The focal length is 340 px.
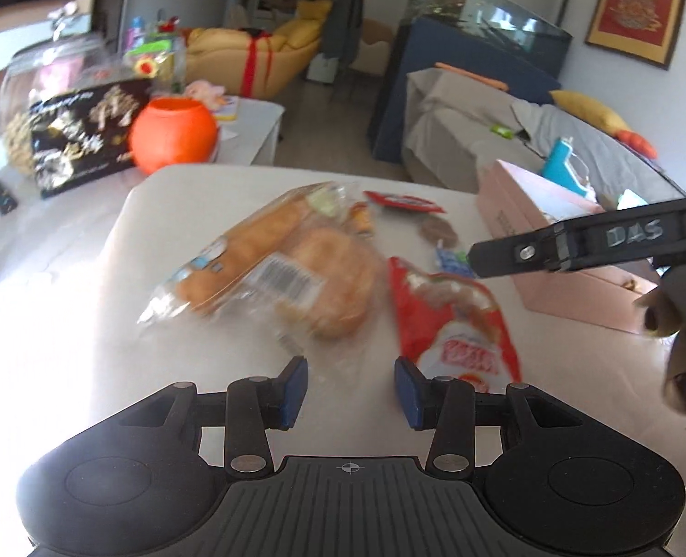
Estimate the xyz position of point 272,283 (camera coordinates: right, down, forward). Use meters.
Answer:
(-0.034, 0.003, 0.166)

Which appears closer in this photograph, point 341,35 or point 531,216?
point 531,216

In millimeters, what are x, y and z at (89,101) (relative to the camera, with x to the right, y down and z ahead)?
(-412, -287, 387)

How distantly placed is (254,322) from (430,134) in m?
1.460

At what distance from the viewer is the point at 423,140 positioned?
147.8 cm

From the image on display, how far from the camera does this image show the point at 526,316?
0.257 m

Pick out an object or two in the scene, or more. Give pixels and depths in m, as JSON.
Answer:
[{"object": "small blue packet", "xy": [449, 258], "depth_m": 0.284}, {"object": "white table", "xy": [165, 253], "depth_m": 0.216}, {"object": "orange round pot", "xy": [174, 134], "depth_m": 0.436}, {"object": "small red packet", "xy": [403, 202], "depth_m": 0.328}, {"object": "black patterned box", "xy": [82, 134], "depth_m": 0.406}, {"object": "red snack packet", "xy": [454, 322], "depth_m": 0.202}]

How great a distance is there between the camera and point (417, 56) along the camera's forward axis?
4.930 ft

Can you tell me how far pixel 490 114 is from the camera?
1459 mm

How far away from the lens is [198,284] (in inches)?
6.28

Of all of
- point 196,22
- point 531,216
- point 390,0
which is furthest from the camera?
point 390,0

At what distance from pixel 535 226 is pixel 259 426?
0.958 feet

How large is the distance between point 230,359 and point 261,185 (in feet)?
0.639

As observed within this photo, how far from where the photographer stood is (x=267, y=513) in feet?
0.155

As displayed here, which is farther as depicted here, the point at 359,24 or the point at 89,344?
the point at 359,24

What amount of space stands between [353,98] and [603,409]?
137.75 inches

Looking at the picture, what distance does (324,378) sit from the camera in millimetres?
175

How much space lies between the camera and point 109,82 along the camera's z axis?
16.51 inches
